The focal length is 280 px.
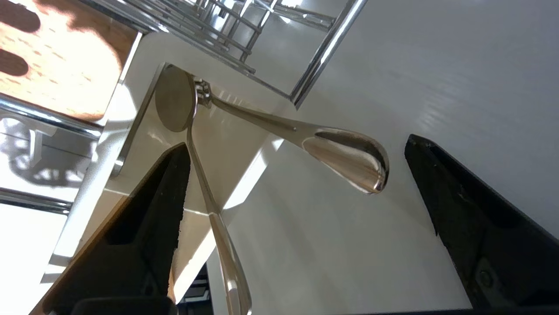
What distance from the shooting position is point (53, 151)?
2.251 feet

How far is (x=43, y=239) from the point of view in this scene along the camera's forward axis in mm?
784

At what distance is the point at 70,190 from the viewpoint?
29.48 inches

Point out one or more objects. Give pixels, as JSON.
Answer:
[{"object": "metal spoon-like utensil", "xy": [345, 159]}, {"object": "box", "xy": [139, 114]}]

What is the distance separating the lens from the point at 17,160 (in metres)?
0.675

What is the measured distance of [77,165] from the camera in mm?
721

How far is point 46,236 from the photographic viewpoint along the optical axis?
0.783 meters

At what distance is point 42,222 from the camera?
2.504 feet

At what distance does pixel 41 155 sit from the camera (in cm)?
68.3
